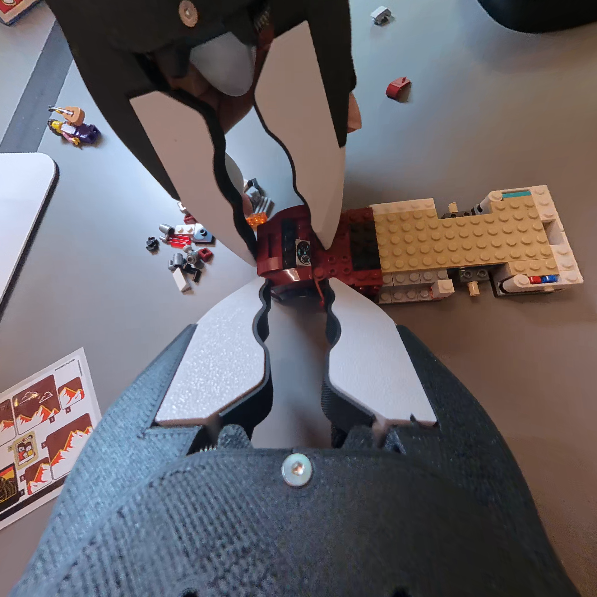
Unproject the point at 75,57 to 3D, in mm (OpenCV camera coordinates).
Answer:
(-80, -86, 90)

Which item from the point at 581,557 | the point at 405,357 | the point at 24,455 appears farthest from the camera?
the point at 24,455

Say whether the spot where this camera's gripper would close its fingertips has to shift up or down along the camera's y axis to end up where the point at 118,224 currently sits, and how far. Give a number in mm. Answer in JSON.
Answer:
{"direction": "up", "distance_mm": 54}

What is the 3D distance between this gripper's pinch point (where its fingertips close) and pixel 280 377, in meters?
0.063

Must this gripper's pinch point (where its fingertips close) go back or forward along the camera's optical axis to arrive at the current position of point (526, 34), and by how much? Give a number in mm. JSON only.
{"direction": "forward", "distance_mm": 69}

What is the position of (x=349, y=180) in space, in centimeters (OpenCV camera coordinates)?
(4.0, -9.2, 19.6)

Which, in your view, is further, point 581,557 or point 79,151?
point 79,151

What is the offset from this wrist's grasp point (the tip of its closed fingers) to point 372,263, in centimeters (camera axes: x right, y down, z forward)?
(4.3, -1.2, 0.2)

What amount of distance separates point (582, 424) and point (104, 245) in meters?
0.340

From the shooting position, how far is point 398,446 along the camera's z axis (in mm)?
59

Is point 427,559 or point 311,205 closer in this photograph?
point 427,559

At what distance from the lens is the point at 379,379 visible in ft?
0.240

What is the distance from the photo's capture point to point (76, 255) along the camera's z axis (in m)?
0.207

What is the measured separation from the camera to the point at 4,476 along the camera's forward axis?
0.538 ft

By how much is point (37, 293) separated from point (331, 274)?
23.6 centimetres

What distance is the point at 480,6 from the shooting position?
229mm

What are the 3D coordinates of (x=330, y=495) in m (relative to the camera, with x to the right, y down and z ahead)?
(0.006, 0.036, 0.046)

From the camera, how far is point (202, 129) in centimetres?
10.3

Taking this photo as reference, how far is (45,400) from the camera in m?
0.175

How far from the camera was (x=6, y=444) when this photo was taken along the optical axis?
0.557ft

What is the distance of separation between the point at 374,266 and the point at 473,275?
0.065 meters

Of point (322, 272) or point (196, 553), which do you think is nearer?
point (196, 553)

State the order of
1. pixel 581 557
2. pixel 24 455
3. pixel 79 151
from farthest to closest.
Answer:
pixel 79 151, pixel 24 455, pixel 581 557

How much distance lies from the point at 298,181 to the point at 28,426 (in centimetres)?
23.9

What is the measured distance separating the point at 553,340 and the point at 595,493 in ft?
0.251

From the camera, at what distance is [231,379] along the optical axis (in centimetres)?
7.3

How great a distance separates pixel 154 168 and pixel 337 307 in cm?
10.3
